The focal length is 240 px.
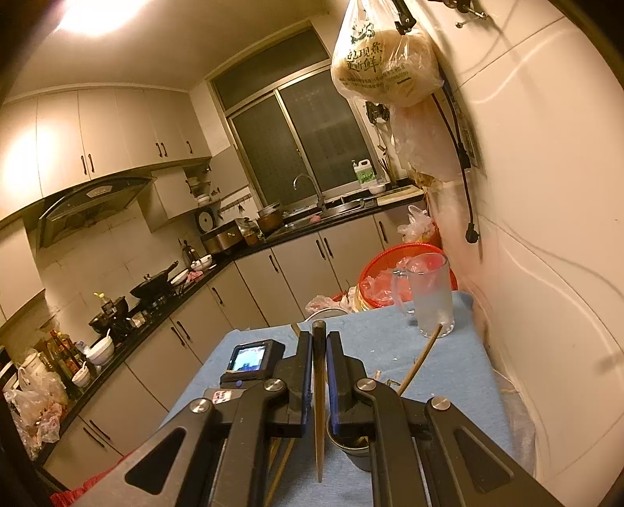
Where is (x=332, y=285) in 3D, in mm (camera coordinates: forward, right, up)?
(1691, 118, -69)

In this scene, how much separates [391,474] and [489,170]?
510 millimetres

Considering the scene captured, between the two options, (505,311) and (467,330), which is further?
(505,311)

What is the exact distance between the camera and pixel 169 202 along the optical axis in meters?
1.54

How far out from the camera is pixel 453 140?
430mm

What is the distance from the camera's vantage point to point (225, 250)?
1.73 metres

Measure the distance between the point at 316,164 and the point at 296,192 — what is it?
1.053ft

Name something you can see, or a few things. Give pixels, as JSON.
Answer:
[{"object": "glass mug", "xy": [429, 296]}, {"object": "basket", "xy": [375, 270]}]

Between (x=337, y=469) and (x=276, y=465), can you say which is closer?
(x=337, y=469)

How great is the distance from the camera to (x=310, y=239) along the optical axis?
61.67 inches

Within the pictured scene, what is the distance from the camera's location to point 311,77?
5.111ft

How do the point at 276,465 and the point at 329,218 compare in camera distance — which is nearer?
the point at 276,465

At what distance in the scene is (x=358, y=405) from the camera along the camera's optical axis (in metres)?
0.07

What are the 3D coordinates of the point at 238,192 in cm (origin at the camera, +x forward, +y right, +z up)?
(209.9, -73.2, 78.7)

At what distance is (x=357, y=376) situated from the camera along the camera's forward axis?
8.8cm

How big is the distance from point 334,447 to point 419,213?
108.8cm

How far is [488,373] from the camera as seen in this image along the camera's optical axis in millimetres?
291

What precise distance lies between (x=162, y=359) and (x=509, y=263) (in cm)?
145.1
